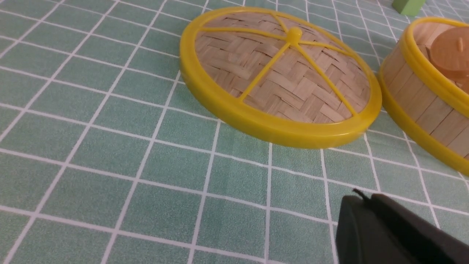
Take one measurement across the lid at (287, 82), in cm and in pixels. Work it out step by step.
Physical span ≈ 20.7 cm
Opposite edges: (182, 37), (373, 119)
Apparent span = sqrt((373 - 182)^2 + (119 - 37)^2) = 208 px
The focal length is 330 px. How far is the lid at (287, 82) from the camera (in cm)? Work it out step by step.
Depth = focal length * physical span / apparent span = 330 * 20.7 / 208 = 32.8 cm
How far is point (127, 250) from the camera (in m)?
0.198
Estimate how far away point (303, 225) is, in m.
0.239
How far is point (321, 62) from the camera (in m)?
0.341
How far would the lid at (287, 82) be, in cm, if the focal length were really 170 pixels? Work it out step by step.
Depth = focal length * physical span / apparent span = 170 * 20.7 / 208 = 16.9 cm
